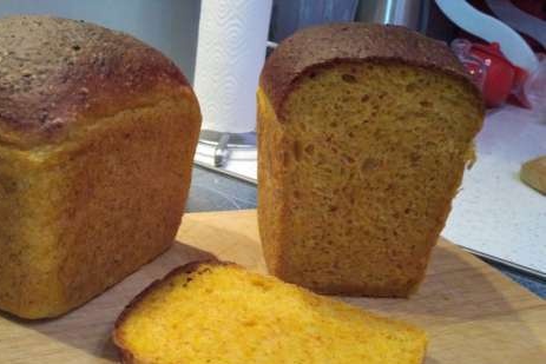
Work out how far the slice of bread seen at (252, 323) is from the camera's viewpoint.
[1] 30.0 cm
[2] 61.8 cm
[3] 20.9 cm
[4] 43.1 cm
[4] 43.1 cm

How far is the red plastic object seen at (500, 75) from me, looking through this camera?
[1] 153.8 cm
[2] 41.4 cm
[3] 79.8 cm
[3] 79.8 cm

Depth reading at the spot at (100, 189)?
[1] 73.3 cm
[2] 43.5 cm
[3] 25.8 cm
[2] 43.5 cm

Answer this for the image: the spot at (12, 118) closer to the camera than the spot at (441, 189)?
[1] No
[2] Yes
[2] Yes

